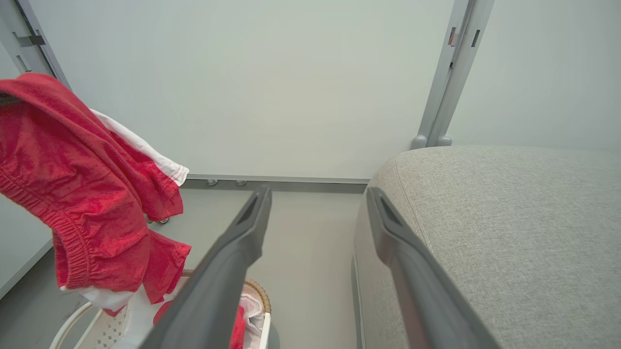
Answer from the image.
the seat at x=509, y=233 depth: 23 centimetres
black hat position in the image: Black hat not visible
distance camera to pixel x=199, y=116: 66 centimetres
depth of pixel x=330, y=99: 62 centimetres
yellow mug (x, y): Not found
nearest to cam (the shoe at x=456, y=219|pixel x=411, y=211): No shoe in view
